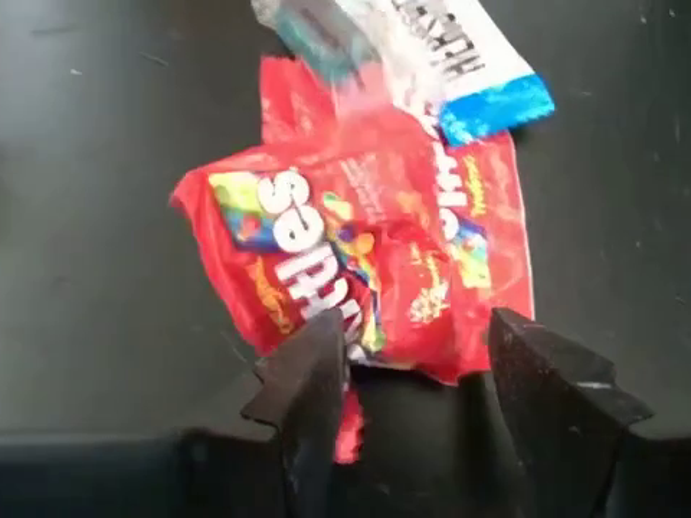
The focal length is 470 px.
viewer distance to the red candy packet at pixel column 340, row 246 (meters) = 0.110
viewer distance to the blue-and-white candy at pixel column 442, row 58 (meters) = 0.137
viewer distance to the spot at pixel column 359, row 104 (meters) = 0.131
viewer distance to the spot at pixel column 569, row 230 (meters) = 0.127
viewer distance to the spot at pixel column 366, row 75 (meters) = 0.134
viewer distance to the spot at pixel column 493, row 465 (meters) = 0.109
